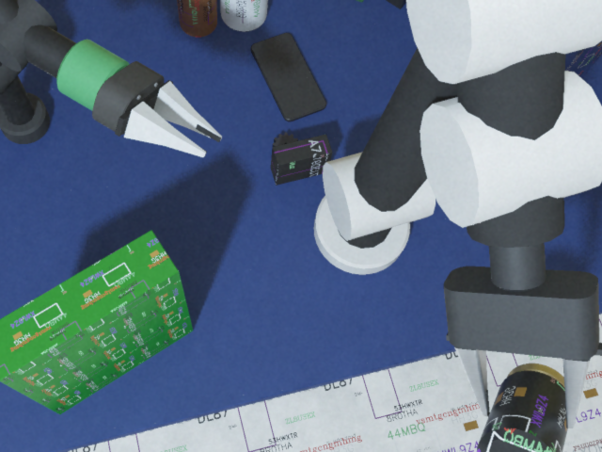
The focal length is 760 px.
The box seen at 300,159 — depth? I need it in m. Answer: 1.052 metres
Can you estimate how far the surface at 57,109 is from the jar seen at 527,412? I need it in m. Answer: 0.799 metres
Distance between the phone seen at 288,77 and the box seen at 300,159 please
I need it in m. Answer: 0.180 metres
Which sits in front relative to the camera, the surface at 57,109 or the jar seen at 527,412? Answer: the jar seen at 527,412
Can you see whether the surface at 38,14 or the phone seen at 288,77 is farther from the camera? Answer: the phone seen at 288,77
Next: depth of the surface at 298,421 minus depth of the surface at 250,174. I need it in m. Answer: 0.542 metres
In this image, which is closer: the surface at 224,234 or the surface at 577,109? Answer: the surface at 577,109
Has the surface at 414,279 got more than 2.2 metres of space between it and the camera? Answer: no
